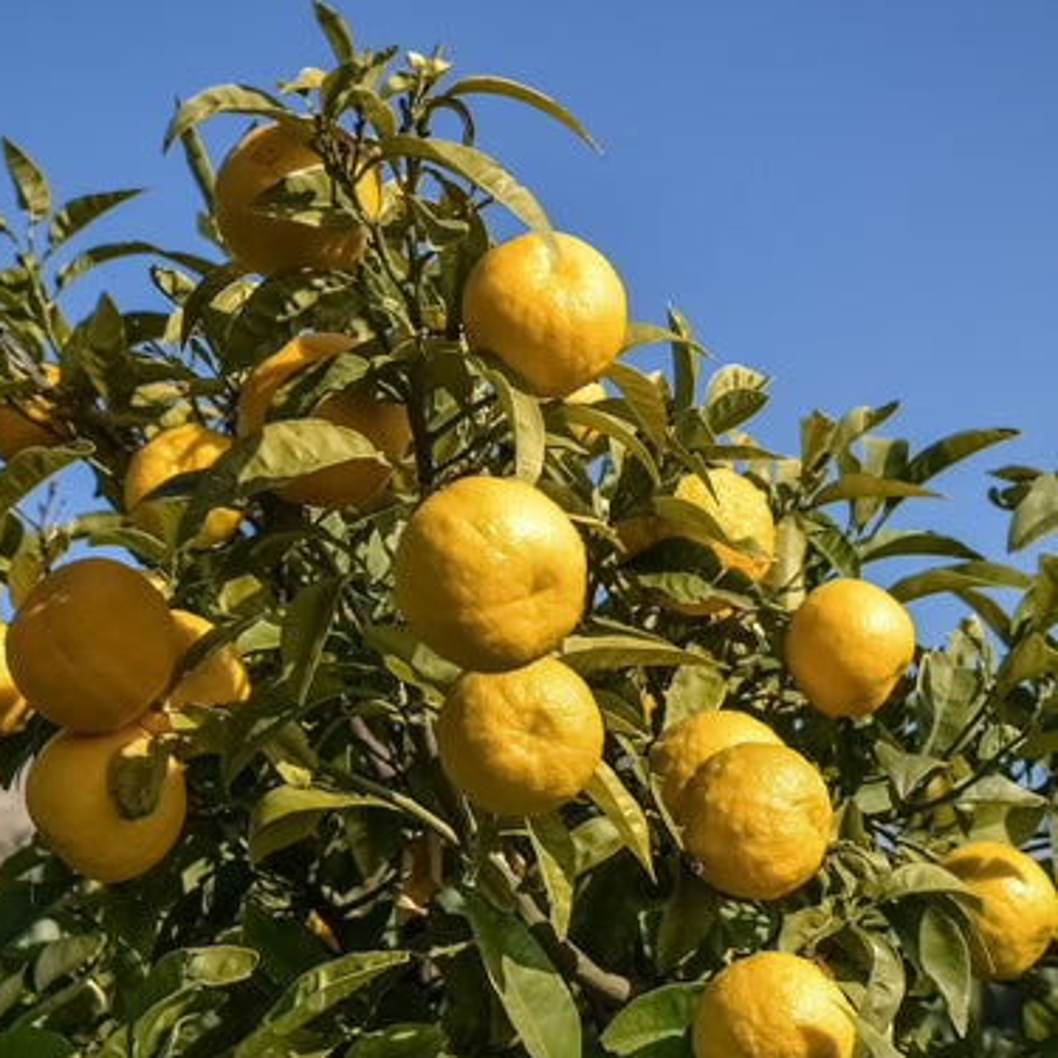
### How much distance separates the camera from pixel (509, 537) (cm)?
Relative to the camera, pixel (509, 537) sits at a depth of 103.5 centimeters.

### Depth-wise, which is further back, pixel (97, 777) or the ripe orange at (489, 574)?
Of pixel (97, 777) and the ripe orange at (489, 574), the one farther from the camera is pixel (97, 777).

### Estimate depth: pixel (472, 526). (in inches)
In this image, the depth of pixel (472, 526) is roughly 40.8 inches.

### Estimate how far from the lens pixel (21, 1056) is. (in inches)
The camera sees pixel (21, 1056) at a depth of 43.9 inches.

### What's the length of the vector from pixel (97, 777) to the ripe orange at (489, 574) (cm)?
The real-world distance between pixel (97, 777) and the ripe orange at (489, 574) is approximately 25.1 centimeters.

